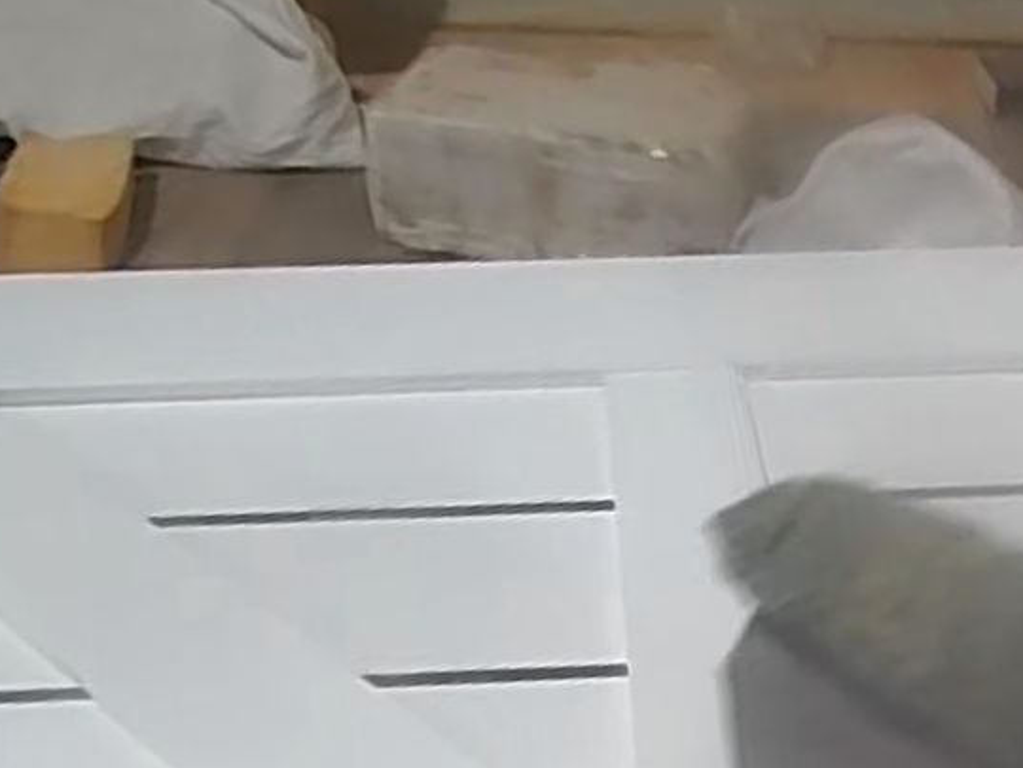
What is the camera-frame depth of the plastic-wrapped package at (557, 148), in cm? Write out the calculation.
Edges: (365, 148), (744, 148)
Physical span across the view ≈ 24.5 cm
Span in pixels = 744 - 365 = 379 px
Focal length ≈ 1430 px
Depth = focal length · physical span / span in pixels = 1430 · 24.5 / 379 = 92.4 cm
